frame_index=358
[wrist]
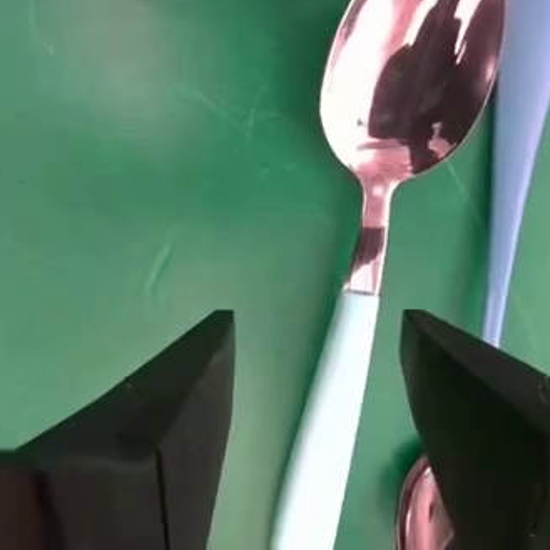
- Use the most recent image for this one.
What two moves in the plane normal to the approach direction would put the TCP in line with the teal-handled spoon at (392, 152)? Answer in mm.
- Jog 16 millimeters to the right and 31 millimeters up.
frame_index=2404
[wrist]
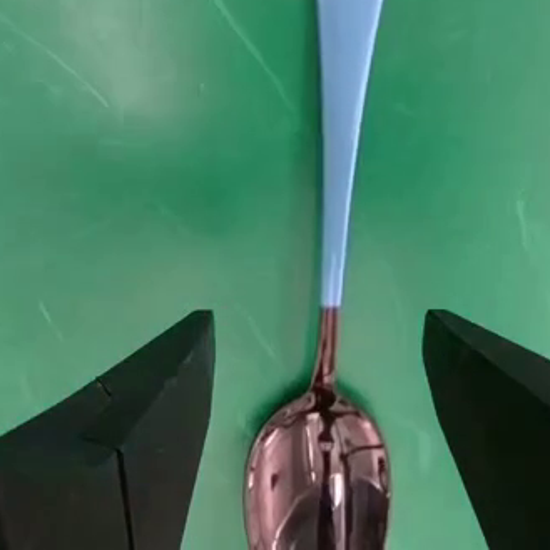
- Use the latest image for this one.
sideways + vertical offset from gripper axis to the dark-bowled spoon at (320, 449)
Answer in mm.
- Jog 1 millimeter to the left and 41 millimeters down.
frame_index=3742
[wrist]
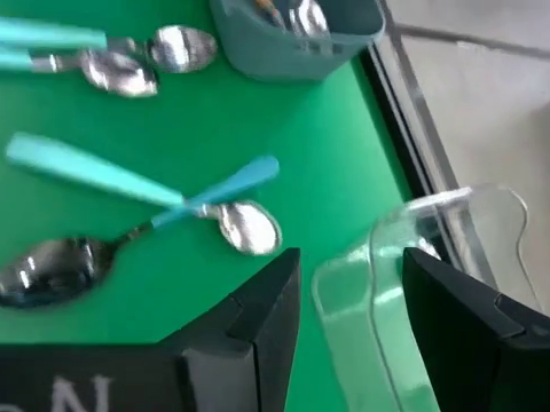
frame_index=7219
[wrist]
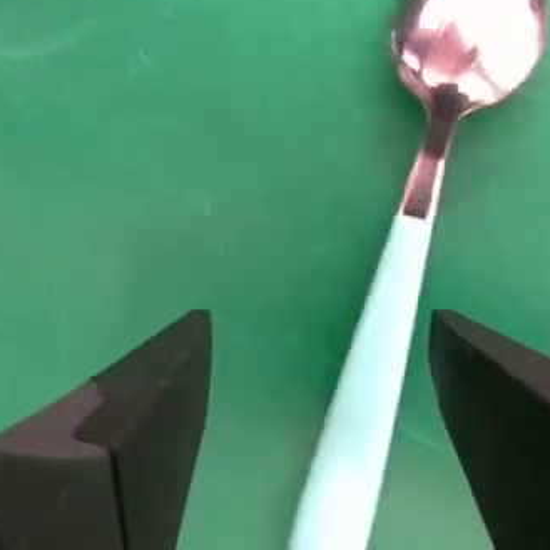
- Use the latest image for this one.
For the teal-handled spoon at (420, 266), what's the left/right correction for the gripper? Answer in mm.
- 26 millimeters to the right, approximately.
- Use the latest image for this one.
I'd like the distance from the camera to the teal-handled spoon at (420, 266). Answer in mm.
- That's 143 millimeters.
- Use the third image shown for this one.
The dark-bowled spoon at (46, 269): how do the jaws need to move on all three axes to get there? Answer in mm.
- Estimate: 171 millimeters to the left, 55 millimeters down and 89 millimeters forward.
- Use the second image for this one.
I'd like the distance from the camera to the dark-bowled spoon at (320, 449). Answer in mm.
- That's 138 millimeters.
